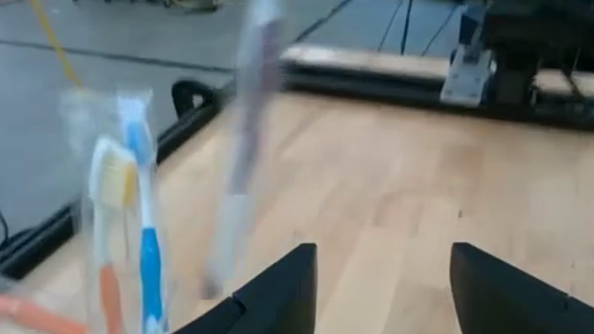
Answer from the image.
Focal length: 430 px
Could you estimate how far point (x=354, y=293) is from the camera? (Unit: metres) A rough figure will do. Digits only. 0.33
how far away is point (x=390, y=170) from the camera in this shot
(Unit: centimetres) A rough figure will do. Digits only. 45
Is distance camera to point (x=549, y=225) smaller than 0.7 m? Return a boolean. true
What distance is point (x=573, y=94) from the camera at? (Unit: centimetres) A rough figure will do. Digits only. 51
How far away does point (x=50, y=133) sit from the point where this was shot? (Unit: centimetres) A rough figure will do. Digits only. 237
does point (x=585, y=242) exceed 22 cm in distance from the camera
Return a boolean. true
